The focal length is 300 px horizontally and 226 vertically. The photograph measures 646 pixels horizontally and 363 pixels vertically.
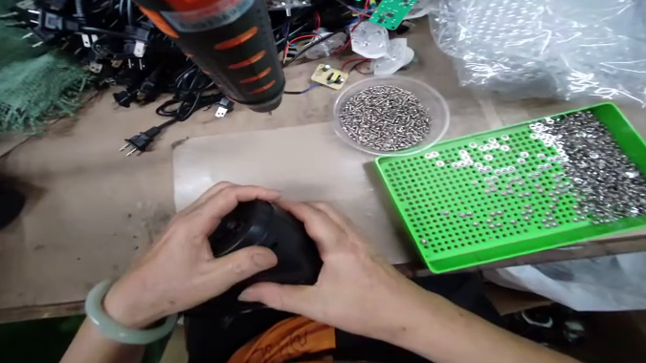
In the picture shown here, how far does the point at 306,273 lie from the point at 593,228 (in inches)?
11.41

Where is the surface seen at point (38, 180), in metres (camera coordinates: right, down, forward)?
(-0.369, 0.002, 0.361)

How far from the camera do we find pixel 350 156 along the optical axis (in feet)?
1.155

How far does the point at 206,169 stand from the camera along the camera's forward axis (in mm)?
354

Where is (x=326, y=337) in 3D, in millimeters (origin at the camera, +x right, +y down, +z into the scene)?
(0, 214, 376)

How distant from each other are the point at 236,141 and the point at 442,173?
0.773ft

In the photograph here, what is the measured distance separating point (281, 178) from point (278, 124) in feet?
0.285

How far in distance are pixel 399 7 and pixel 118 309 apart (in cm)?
40.9

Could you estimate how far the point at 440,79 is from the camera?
1.172 ft

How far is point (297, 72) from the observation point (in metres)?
0.352

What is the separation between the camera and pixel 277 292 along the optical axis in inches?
10.10

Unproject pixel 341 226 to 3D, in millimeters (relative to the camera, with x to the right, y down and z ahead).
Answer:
(14, 48, 273)

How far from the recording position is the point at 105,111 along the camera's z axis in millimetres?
355

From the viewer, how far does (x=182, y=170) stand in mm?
355

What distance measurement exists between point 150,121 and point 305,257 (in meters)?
0.285

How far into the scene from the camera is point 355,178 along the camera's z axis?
0.350 meters

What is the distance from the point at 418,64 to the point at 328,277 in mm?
321

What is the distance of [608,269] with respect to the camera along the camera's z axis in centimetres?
67.4
